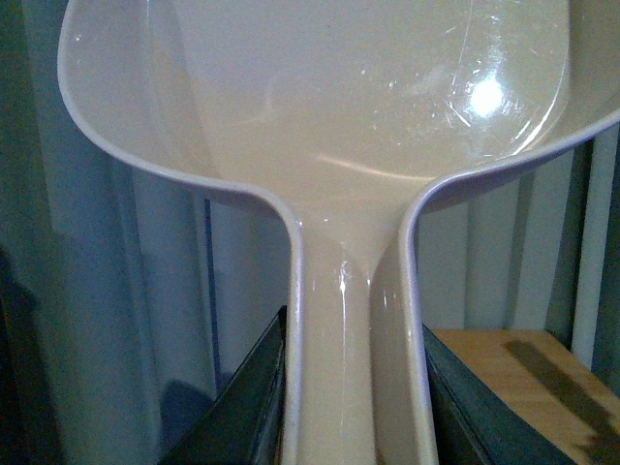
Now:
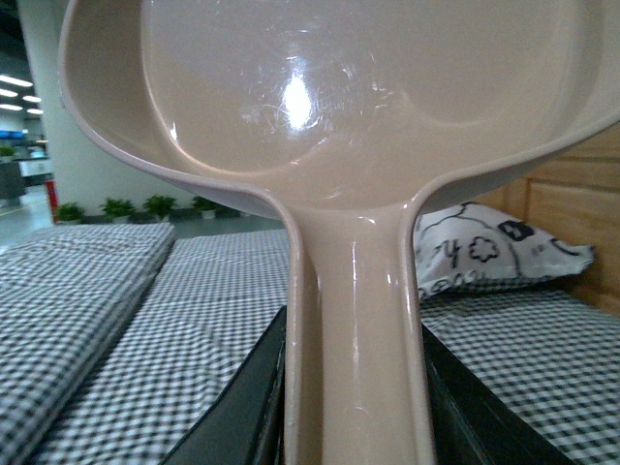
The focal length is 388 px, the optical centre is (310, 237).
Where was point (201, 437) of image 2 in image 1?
on the gripper
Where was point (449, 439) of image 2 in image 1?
on the gripper
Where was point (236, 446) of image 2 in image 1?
on the gripper
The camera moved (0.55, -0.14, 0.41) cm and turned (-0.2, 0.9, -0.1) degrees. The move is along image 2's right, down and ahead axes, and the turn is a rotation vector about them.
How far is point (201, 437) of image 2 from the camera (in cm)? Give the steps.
Same point in image 1: it moves with the camera, so can't triangulate
Depth by eye ~ 6.0 cm
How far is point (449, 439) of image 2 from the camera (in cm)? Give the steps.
Same point in image 1: it moves with the camera, so can't triangulate
Depth by eye ~ 7.5 cm
